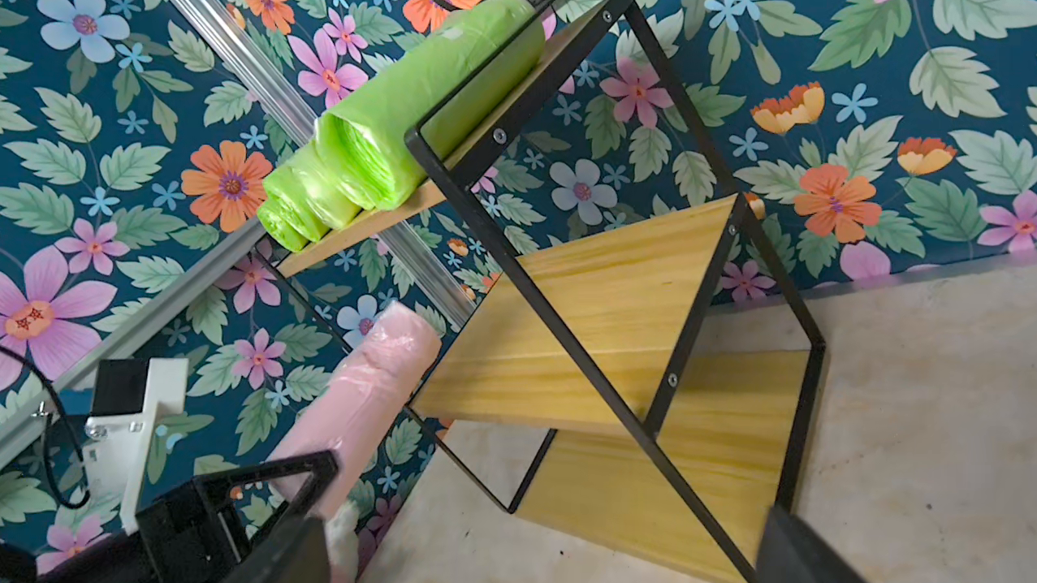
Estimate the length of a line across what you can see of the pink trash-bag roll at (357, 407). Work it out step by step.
Actual span ≈ 4.8 cm
Endpoints: (327, 385), (387, 430)
Span in the image = √((387 − 327)² + (430 − 385)²) = 75 px
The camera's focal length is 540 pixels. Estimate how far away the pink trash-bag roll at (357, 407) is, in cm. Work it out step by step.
Depth = focal length × actual span ÷ span in the image = 540 × 4.8 ÷ 75 = 34.6 cm
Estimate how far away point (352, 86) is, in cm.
72.4
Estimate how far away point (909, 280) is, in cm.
49.1
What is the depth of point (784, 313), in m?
0.555
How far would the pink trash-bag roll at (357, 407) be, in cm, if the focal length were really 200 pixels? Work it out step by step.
Depth = focal length × actual span ÷ span in the image = 200 × 4.8 ÷ 75 = 12.8 cm
